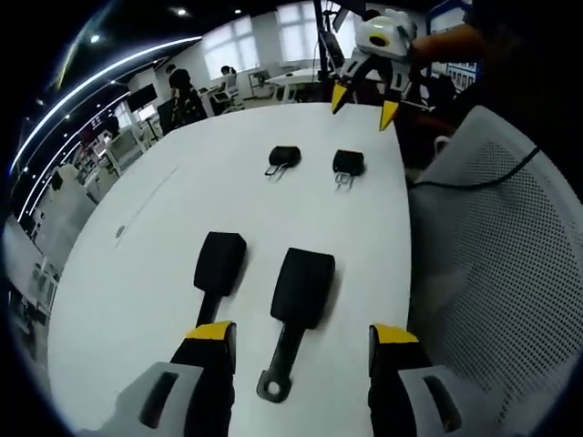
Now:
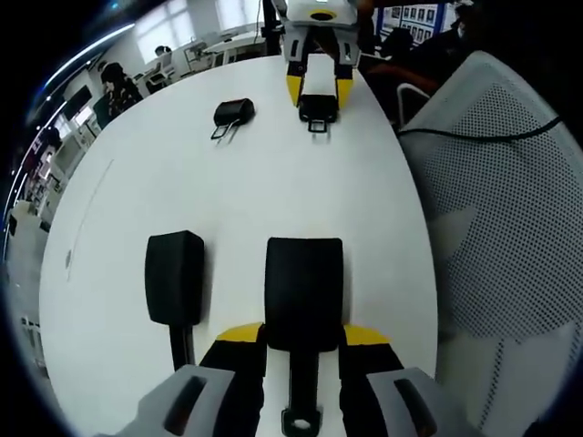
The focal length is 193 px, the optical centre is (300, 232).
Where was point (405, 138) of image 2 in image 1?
[415, 191]
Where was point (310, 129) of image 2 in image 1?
[337, 180]
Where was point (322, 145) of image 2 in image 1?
[344, 193]
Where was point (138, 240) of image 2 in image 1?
[193, 234]
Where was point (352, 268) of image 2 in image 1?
[343, 280]
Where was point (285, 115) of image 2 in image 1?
[323, 164]
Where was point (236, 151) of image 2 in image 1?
[282, 187]
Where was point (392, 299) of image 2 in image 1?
[367, 308]
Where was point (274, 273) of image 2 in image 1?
[286, 266]
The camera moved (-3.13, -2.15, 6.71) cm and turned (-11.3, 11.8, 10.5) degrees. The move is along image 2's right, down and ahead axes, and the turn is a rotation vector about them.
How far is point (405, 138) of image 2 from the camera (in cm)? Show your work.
Match in image 1: (415, 191)
Lens distortion: too large to triangulate
Estimated depth: about 20.3 cm
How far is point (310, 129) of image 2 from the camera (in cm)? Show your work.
Match in image 1: (337, 180)
Lens distortion: too large to triangulate
Estimated depth: about 20.2 cm
